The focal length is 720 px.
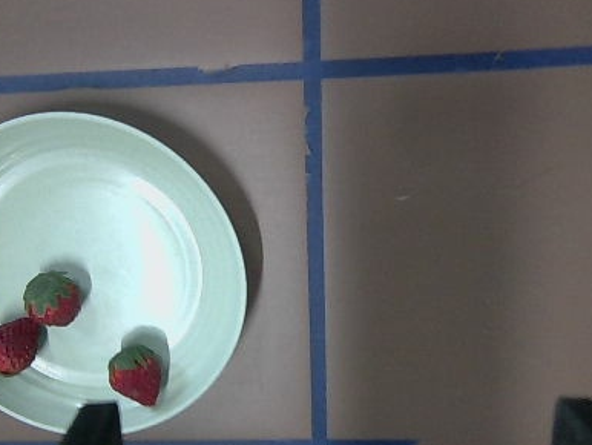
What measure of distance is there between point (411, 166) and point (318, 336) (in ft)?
0.385

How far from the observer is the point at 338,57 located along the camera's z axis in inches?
15.40

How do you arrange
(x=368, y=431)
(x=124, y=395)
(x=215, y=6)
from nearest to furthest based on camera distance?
1. (x=215, y=6)
2. (x=124, y=395)
3. (x=368, y=431)

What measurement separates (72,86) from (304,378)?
0.723 ft

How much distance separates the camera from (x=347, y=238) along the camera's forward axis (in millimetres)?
418

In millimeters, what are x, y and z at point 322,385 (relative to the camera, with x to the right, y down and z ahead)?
(17, 102, 445)

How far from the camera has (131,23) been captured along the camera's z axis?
392mm

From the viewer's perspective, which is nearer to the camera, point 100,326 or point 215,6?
point 215,6

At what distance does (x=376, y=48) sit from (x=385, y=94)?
0.98 inches

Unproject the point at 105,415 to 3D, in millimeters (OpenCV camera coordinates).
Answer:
(-36, 36, 133)

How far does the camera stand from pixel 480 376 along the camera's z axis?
1.434ft

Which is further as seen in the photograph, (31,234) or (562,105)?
(31,234)

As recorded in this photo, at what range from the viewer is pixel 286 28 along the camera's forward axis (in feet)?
1.275

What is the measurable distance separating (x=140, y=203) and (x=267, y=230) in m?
0.075

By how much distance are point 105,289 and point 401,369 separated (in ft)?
0.612

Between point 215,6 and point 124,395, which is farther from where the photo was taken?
point 124,395

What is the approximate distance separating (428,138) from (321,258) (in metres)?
0.092

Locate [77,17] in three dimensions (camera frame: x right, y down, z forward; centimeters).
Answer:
(-11.9, -11.2, 39.3)

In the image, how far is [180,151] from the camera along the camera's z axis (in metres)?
0.410

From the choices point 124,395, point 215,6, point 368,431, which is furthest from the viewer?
point 368,431

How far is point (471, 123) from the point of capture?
1.301ft

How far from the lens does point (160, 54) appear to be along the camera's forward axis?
0.396m

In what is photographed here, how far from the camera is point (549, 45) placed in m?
0.384
